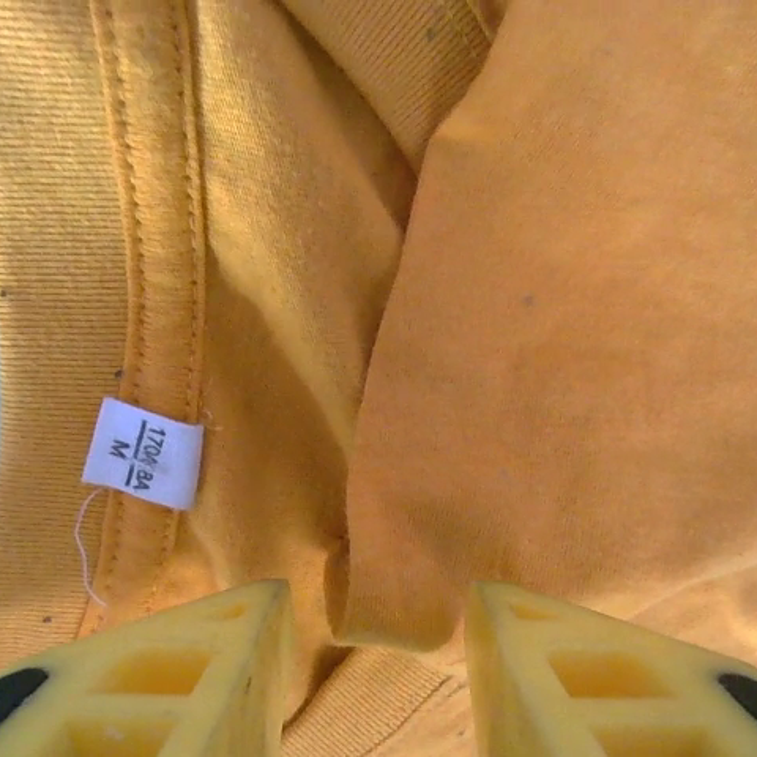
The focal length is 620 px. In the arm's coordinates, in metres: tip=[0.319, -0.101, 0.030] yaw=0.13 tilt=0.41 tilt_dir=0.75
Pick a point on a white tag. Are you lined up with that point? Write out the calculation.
White tag: at (144, 456)
Spot straight below the gripper: (371, 562)
Offset right in the image: about -0.033 m
Offset up in the image: about 0.018 m
Image right, in the arm's axes = (cos(yaw), sin(yaw)) = (cos(0.13), sin(0.13)) = (0.992, 0.130)
Image up, in the arm's axes = (-sin(yaw), cos(yaw)) = (-0.130, 0.992)
Move = offset right * image right + offset up * image up = -0.033 * (0.992, 0.130) + 0.018 * (-0.130, 0.992) = (-0.035, 0.014) m
New position = tip + move = (0.319, -0.101) + (-0.035, 0.014) = (0.284, -0.087) m
Length of the move = sqrt((-0.035)^2 + 0.014^2) = 0.038 m
Lined up (within 0.02 m)? 0.038 >= 0.02, so no
